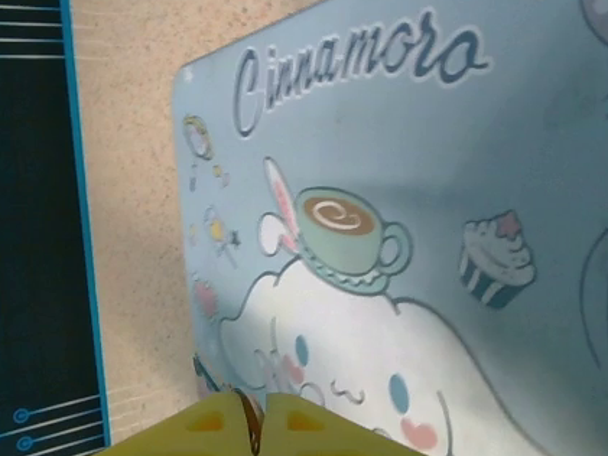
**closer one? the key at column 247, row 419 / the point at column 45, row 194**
The key at column 247, row 419.

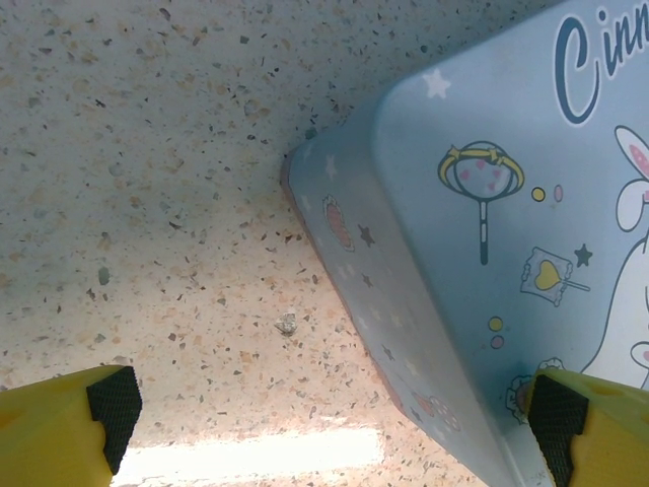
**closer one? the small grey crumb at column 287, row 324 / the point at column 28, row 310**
The point at column 28, row 310.

